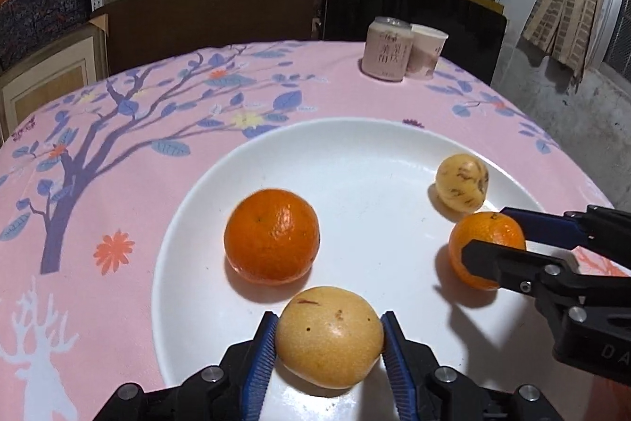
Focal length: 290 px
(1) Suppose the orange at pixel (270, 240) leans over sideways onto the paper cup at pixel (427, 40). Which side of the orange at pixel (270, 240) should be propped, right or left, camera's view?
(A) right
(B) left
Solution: (A) right
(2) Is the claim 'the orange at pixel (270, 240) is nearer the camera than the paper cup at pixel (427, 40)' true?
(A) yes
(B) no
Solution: (A) yes
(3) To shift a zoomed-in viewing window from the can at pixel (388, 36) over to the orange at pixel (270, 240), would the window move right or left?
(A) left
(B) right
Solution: (A) left
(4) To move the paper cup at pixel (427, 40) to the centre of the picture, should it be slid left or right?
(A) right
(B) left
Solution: (B) left
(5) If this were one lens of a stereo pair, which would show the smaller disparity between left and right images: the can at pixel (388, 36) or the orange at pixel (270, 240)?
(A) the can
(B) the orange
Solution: (A) the can
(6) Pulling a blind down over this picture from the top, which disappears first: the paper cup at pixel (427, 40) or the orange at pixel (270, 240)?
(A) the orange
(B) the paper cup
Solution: (B) the paper cup
